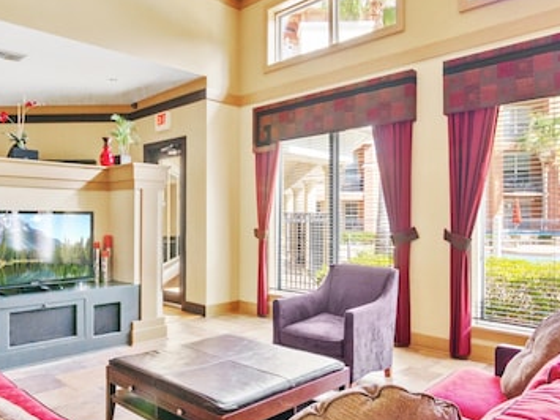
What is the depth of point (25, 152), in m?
4.42
